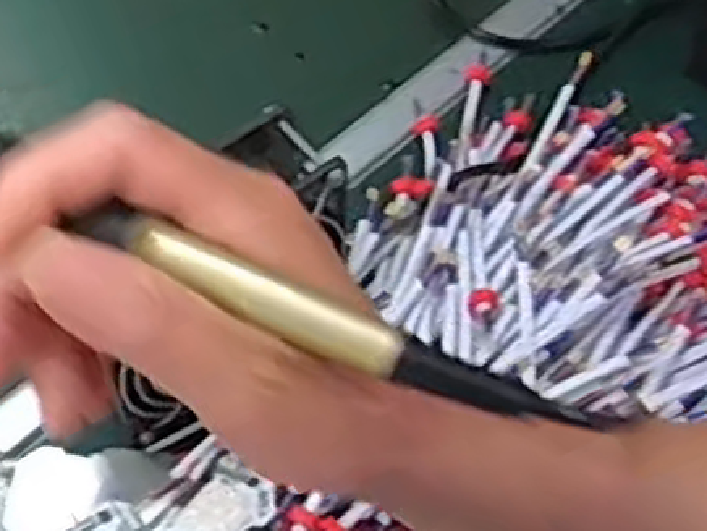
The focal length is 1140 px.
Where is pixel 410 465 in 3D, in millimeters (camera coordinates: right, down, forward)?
(13, 49, 287)

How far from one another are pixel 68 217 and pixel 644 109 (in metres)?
0.488

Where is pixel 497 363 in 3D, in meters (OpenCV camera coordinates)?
(0.060, 0.041, 0.488)

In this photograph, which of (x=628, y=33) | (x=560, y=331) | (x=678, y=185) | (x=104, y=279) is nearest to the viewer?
(x=104, y=279)

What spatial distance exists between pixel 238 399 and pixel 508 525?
0.104m

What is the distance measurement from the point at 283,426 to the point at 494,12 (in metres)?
0.443

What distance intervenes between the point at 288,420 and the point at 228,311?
0.029m

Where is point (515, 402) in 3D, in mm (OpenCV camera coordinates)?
(35, 30, 256)

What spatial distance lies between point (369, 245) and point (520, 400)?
0.280m

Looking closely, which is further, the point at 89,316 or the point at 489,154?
the point at 489,154

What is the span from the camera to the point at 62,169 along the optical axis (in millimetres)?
243

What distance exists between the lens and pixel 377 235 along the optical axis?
1.737 ft

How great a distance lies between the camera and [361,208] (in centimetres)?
53.7

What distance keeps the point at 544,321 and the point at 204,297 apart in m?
0.263

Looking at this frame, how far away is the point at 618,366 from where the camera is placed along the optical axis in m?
0.492

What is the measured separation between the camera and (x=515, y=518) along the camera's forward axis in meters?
0.319

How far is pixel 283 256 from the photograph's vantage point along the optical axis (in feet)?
0.859

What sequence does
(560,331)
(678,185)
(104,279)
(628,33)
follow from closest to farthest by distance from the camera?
(104,279)
(560,331)
(678,185)
(628,33)

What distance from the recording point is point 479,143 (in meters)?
0.578

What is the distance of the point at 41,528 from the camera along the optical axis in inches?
18.33

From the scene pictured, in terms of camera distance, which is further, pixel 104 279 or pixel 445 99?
pixel 445 99

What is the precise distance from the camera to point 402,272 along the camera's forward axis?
51.9cm
